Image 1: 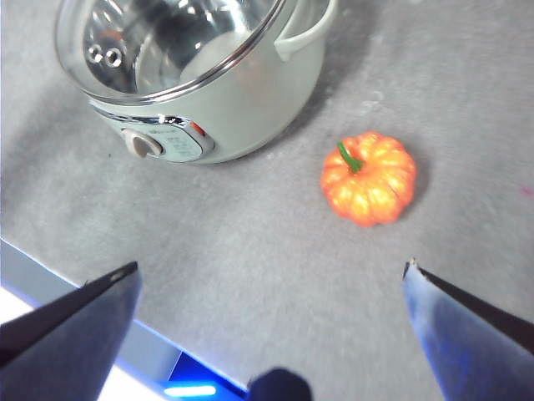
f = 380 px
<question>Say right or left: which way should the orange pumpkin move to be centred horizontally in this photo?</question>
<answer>Left</answer>
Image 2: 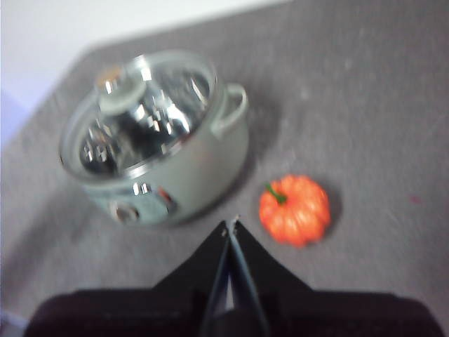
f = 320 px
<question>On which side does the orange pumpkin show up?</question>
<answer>Right</answer>
